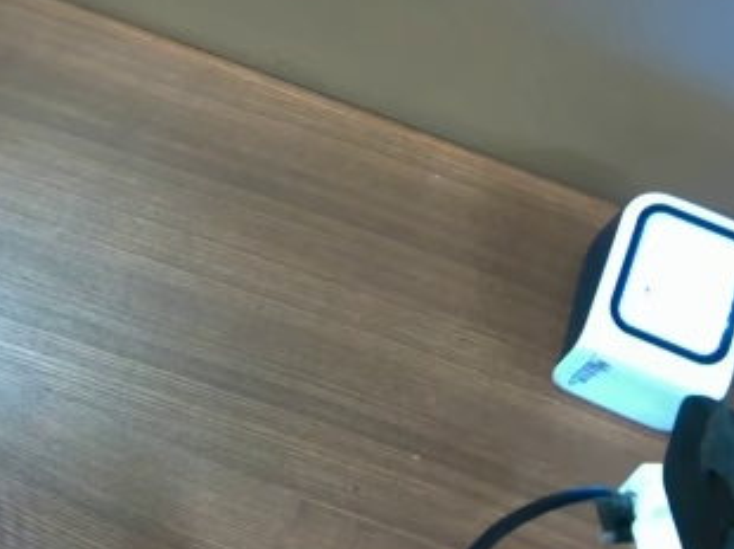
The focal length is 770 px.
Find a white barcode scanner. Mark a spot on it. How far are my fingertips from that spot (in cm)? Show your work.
Where the fingertips would meet: pixel (277, 441), depth: about 9.5 cm
White barcode scanner: pixel (671, 275), depth: about 46.4 cm
Ahead = object depth - fingertip depth = 46.4 - 9.5 = 36.9 cm
Right of the fingertips: about 23.6 cm
Down from the fingertips: about 3.1 cm
Total distance = sqrt(ahead^2 + right^2 + down^2) = sqrt(36.9^2 + 23.6^2 + 3.1^2) = 43.9 cm
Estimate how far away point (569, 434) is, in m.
0.484
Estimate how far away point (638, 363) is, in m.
0.451
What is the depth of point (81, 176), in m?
0.547
